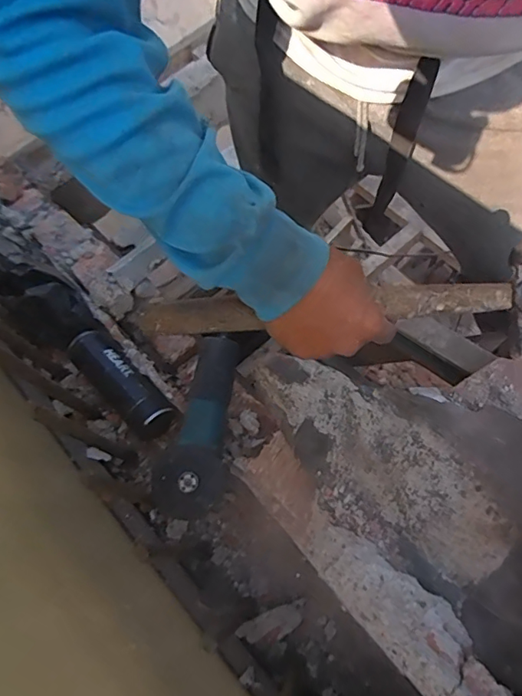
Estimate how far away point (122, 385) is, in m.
0.808
